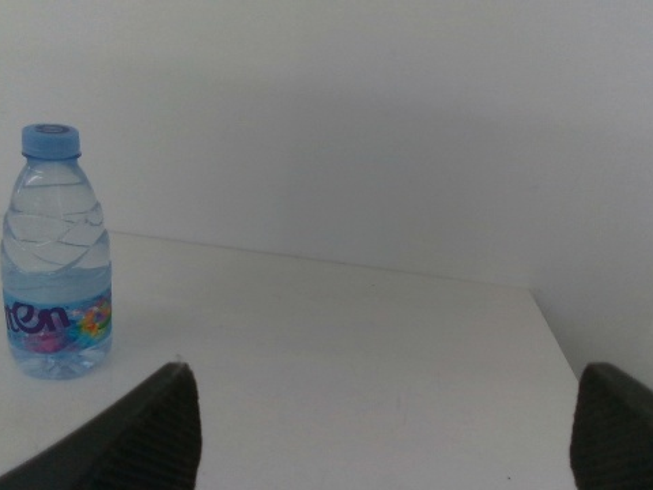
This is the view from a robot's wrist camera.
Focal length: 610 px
The distance from the camera to pixel (525,222) is 63.6 cm.
The image puts pixel (78,217) at a depth of 39.4 cm.
Of pixel (325,155) and pixel (637,470), the more remote from the camera is pixel (325,155).
Pixel (372,51) is at a depth of 57.7 cm.
From the look of it, pixel (384,294) is 61.4 cm from the camera.
